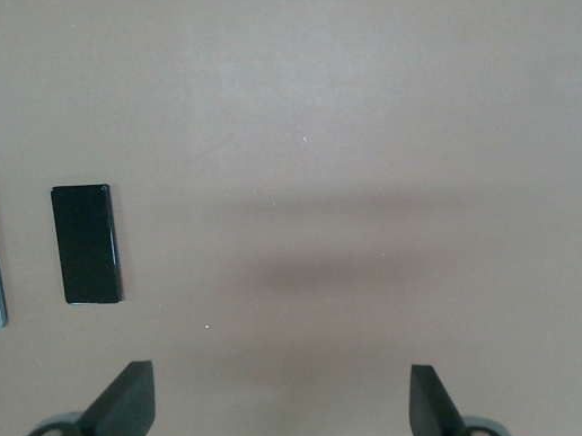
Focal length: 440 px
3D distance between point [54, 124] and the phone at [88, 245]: 0.155 m.
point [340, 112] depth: 0.533 m.
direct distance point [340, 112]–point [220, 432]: 0.469 m.
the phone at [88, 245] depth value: 0.573 m.
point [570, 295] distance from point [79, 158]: 0.660 m.
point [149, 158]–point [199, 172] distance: 0.064 m.
